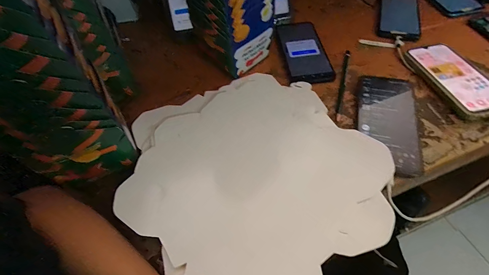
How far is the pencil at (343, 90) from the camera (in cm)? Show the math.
Edges: (348, 50), (336, 121)
Physical size across the view ≈ 11.8 cm
Size in pixels = √((348 − 336)² + (121 − 50)²) = 72 px
Focal length ≈ 250 px
Distance from the camera = focal length × physical size / size in pixels = 250 × 11.8 / 72 = 41.0 cm
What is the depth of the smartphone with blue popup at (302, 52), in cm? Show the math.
Edges: (294, 23), (314, 83)
Physical size across the view ≈ 11.7 cm
Size in pixels = √((314 − 294)² + (83 − 23)²) = 63 px
Distance from the camera = focal length × physical size / size in pixels = 250 × 11.7 / 63 = 46.4 cm
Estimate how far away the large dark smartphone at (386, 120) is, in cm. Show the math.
Edges: (383, 77), (398, 176)
Physical size across the view ≈ 14.2 cm
Size in pixels = √((398 − 383)² + (176 − 77)²) = 100 px
Distance from the camera = focal length × physical size / size in pixels = 250 × 14.2 / 100 = 35.5 cm
